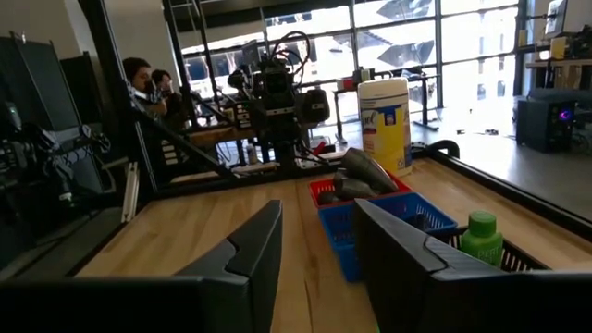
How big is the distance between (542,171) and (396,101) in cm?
281.8

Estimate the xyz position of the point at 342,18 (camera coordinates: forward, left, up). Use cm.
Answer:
(448.9, -70.9, 221.7)

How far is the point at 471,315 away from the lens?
47mm

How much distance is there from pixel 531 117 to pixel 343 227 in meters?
3.736

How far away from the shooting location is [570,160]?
2765mm

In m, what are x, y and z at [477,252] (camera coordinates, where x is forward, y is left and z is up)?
(0.282, -0.172, -0.081)

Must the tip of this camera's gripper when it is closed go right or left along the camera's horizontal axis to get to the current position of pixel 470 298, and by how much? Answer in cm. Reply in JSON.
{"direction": "right", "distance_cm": 1.7}

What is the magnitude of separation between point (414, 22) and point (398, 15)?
26.8 cm

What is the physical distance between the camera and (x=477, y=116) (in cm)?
439.4

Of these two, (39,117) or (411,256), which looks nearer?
(411,256)

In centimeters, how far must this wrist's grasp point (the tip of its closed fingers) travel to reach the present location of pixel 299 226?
43.2

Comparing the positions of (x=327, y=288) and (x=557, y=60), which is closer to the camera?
(x=327, y=288)

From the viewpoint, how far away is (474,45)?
4.385 meters

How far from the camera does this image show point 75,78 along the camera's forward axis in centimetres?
351.3

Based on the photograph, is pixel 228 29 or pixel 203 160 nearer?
pixel 203 160

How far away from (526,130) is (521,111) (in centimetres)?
22.7

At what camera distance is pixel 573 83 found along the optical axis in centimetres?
326.9

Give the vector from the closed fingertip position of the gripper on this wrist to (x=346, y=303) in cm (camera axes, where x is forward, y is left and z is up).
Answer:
(23.1, -4.7, -13.7)

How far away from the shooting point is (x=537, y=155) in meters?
3.003

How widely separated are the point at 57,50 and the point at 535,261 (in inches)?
178.00

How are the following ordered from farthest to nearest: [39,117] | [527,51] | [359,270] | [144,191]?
[527,51] → [39,117] → [144,191] → [359,270]

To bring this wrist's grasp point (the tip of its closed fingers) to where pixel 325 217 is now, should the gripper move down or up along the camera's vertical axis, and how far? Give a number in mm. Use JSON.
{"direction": "down", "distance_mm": 58}

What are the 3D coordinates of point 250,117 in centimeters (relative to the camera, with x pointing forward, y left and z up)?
(58.2, 8.7, 9.3)

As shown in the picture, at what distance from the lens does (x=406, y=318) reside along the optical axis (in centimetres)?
6.8

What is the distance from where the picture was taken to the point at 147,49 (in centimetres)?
310.3

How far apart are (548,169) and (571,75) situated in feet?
4.758

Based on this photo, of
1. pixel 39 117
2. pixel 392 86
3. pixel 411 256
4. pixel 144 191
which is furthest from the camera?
pixel 39 117
